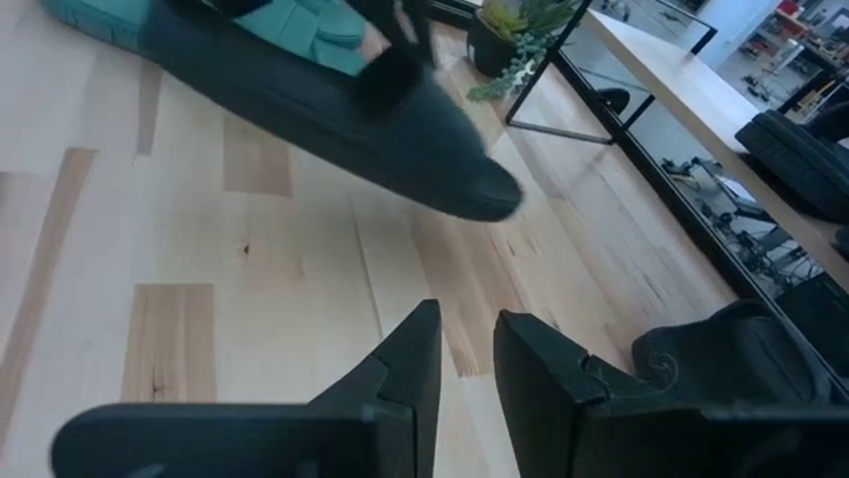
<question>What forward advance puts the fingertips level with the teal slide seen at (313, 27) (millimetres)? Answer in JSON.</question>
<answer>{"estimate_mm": 322}</answer>
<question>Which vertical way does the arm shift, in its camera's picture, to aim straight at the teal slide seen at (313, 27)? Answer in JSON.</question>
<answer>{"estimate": "up"}</answer>
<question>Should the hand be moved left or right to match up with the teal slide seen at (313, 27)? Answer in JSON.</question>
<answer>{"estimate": "left"}</answer>
